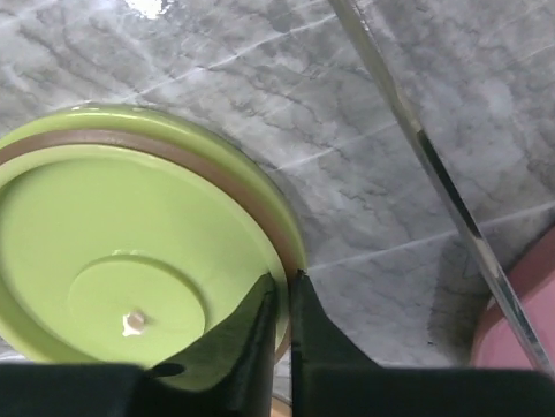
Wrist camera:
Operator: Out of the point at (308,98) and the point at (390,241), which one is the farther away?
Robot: point at (390,241)
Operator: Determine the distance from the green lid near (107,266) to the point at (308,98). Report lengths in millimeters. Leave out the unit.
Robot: 81
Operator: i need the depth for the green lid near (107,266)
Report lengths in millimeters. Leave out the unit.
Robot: 145
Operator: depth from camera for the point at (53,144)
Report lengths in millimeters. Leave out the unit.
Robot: 123
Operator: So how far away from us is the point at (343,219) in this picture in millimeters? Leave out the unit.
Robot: 144
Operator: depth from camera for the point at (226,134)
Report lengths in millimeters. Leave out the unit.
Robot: 133
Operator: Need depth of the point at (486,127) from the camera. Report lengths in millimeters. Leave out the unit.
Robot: 125
